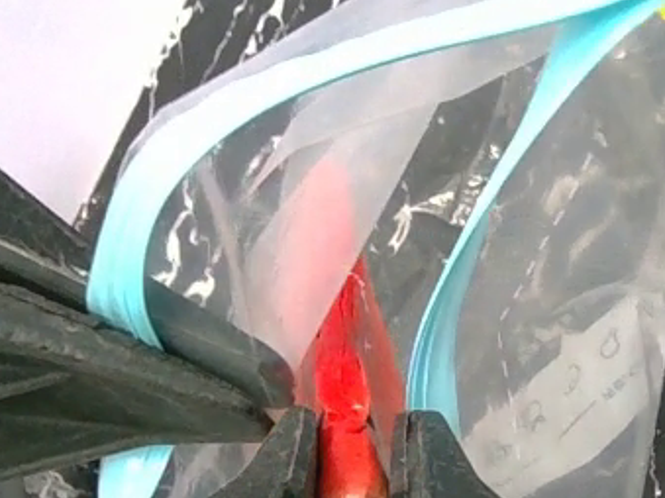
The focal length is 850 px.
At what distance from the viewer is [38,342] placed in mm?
140

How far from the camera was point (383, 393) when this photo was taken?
152 millimetres

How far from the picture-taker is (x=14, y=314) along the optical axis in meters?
0.141

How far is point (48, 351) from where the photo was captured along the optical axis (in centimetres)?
14.1

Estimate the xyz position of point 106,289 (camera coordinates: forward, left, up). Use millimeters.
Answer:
(139, 35, -7)

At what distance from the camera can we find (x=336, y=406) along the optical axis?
14.5cm

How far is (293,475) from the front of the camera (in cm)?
10.6

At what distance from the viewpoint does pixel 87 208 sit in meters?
0.668

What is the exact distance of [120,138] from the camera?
64.1cm

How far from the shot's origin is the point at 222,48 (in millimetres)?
586
